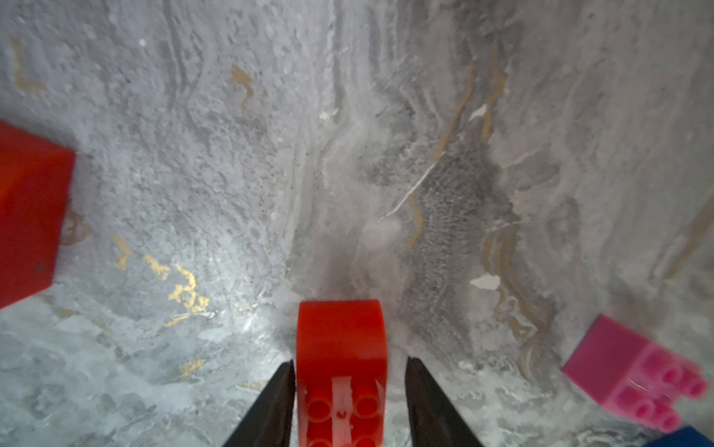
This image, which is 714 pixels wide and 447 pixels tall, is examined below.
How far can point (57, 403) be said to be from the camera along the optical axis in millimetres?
98

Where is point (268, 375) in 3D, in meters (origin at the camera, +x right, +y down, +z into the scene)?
(-0.034, 0.057, 0.104)

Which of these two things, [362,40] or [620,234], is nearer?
[362,40]

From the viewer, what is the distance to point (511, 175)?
93mm

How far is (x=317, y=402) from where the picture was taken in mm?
80

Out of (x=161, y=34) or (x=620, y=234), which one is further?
(x=620, y=234)

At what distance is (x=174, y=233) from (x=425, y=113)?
0.310 ft

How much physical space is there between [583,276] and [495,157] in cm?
6.6

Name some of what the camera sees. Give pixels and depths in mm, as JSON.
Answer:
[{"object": "desk", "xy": [270, 155], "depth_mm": 84}, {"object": "red brick", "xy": [341, 363], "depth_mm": 80}]

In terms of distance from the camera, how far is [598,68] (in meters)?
0.087

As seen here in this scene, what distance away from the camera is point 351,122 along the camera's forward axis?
8.4 centimetres

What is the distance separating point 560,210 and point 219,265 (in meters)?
0.132

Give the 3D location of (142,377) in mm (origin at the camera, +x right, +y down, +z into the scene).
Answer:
(-82, 55, 99)

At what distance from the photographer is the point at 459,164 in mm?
91

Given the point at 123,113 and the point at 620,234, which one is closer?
the point at 123,113

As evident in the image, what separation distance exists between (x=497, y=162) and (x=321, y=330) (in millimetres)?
84

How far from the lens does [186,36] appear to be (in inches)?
2.92

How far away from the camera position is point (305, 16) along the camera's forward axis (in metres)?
0.076
